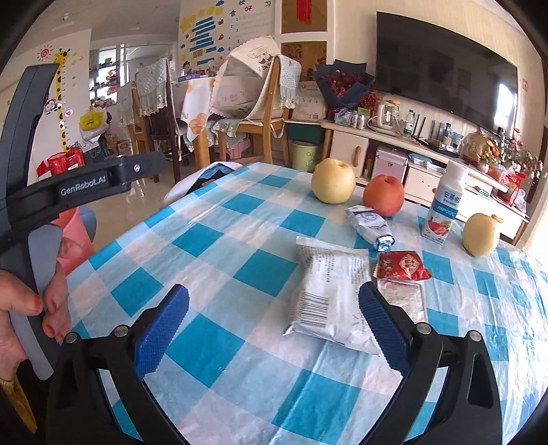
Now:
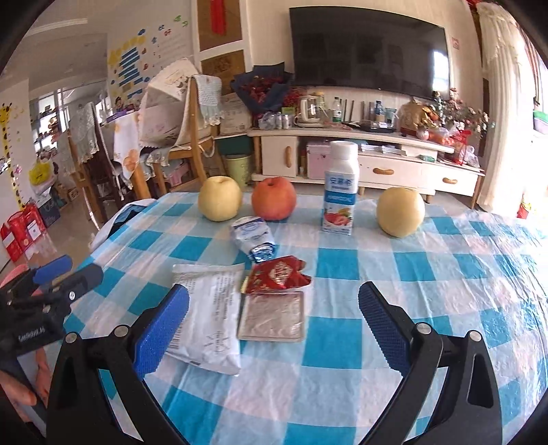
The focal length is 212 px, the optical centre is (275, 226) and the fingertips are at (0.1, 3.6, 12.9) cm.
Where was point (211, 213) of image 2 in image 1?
[325, 194]
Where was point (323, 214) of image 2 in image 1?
[425, 221]
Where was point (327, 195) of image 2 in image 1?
[437, 206]
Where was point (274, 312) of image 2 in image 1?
[404, 299]
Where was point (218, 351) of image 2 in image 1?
[364, 331]
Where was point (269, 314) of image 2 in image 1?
[400, 300]
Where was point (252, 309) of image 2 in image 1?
[384, 294]
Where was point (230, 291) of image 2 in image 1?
[364, 274]
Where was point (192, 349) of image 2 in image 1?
[340, 328]
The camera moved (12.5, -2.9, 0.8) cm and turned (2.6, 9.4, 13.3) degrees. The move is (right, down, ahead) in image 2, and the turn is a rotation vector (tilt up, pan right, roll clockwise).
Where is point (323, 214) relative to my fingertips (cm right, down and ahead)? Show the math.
Match in image 1: (425, 221)
Lens distortion: too large to triangulate
Depth by eye ≈ 31.5 cm
Right of the camera ≈ 7.3 cm
Down from the camera ≈ -1.9 cm
Offset = (right, down, depth) − fingertips = (7.3, -1.9, 31.5) − (0.1, 3.6, 12.9) = (7.2, -5.5, 18.6) cm
Between the fingers? no
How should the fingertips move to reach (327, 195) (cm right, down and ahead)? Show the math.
Match in image 1: (437, 206)
Lens distortion: too large to triangulate
Depth by eye ≈ 29.5 cm
Right of the camera ≈ 7.5 cm
Down from the camera ≈ -4.4 cm
Offset = (right, down, depth) − fingertips = (7.5, -4.4, 29.5) − (0.1, 3.6, 12.9) = (7.4, -8.0, 16.6) cm
Between the fingers? no
